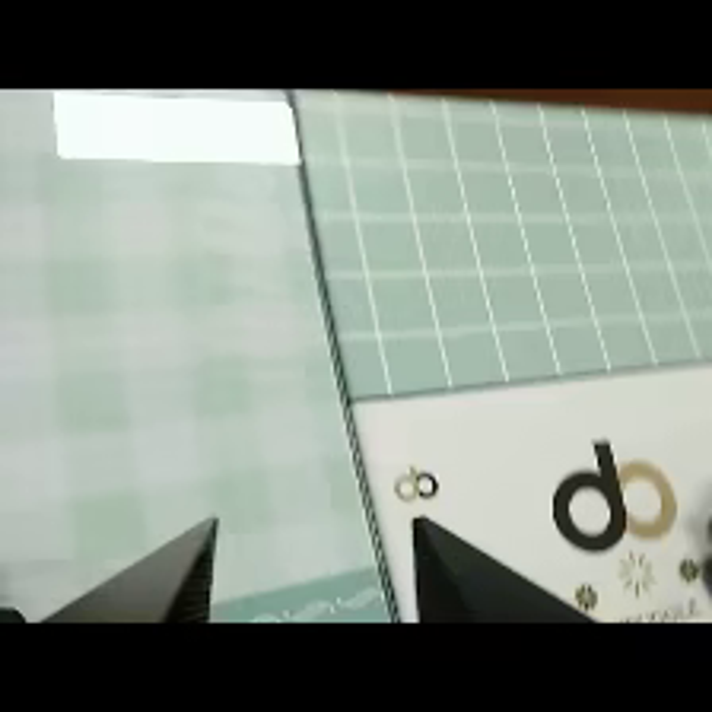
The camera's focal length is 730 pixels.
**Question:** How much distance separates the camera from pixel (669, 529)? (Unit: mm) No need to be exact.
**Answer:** 585 millimetres.

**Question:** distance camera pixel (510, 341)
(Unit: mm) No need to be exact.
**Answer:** 582 millimetres.

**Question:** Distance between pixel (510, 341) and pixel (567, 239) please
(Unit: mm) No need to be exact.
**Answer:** 124 millimetres.

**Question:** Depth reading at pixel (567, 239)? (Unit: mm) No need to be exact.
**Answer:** 635 millimetres.

